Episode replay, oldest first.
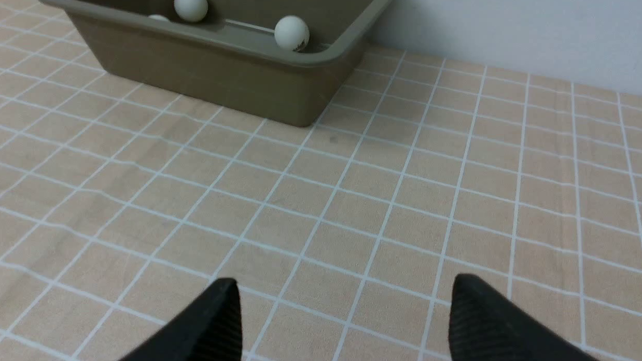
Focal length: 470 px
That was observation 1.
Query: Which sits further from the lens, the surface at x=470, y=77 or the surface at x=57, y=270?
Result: the surface at x=470, y=77
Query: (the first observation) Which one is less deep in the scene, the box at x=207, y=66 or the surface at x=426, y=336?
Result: the surface at x=426, y=336
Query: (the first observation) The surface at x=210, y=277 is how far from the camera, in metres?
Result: 0.323 m
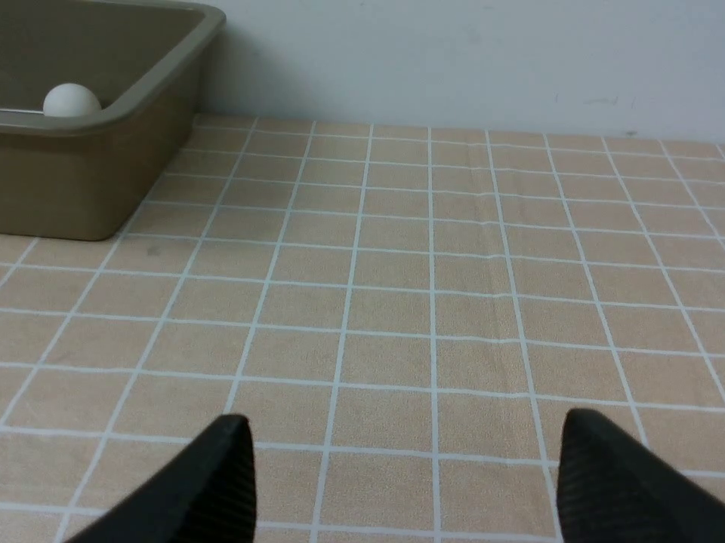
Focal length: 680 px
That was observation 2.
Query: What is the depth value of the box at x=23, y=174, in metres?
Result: 0.382 m
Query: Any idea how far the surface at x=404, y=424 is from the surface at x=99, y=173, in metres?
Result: 0.219 m
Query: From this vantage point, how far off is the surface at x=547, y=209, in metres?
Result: 0.475 m
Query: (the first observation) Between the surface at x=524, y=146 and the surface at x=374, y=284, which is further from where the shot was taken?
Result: the surface at x=524, y=146
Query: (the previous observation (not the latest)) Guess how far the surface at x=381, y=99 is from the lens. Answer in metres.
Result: 0.493 m
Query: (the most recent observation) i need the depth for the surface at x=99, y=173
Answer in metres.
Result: 0.386 m
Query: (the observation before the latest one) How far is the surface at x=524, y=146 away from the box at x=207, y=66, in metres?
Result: 0.302 m
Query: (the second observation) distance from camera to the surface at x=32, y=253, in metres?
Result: 0.412 m
